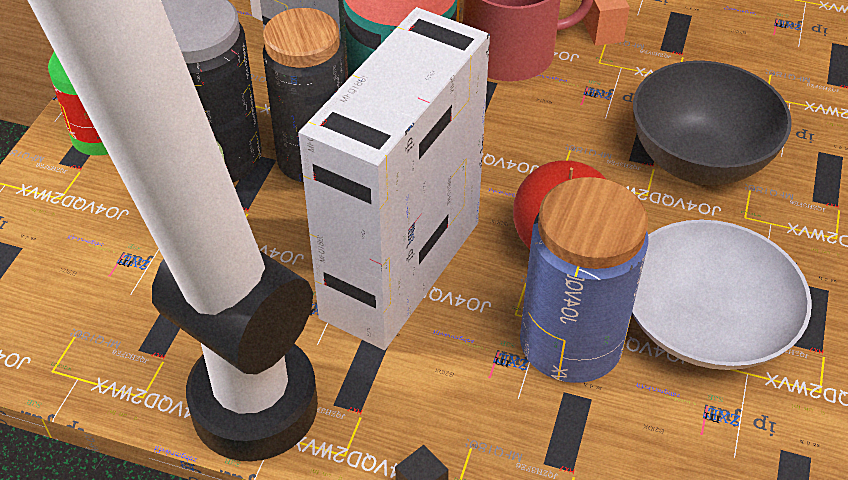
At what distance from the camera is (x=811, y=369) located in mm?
821

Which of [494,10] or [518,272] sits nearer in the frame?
[518,272]

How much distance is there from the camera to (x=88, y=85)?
1.638 ft

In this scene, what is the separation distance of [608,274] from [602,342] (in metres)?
0.074

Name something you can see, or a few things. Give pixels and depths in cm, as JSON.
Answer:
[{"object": "jar", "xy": [299, 76], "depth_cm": 84.6}]

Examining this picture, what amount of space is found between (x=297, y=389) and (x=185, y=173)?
25.0 cm

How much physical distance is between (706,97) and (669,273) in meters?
0.195

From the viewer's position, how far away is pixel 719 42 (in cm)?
106.5

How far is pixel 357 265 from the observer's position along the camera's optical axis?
2.526 ft

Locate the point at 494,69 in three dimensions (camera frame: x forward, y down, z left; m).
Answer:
(1.020, -0.155, -0.064)

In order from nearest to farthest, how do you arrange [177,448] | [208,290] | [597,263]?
[208,290] < [597,263] < [177,448]

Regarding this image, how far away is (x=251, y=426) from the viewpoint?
74.7 cm

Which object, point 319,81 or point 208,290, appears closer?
point 208,290

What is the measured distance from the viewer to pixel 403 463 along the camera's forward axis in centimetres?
74.1

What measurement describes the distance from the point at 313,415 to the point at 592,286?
216mm

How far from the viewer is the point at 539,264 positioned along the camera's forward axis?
73.7 centimetres

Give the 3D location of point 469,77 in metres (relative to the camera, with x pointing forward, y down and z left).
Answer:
(0.763, -0.111, -0.031)

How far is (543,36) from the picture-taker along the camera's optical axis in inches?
39.39
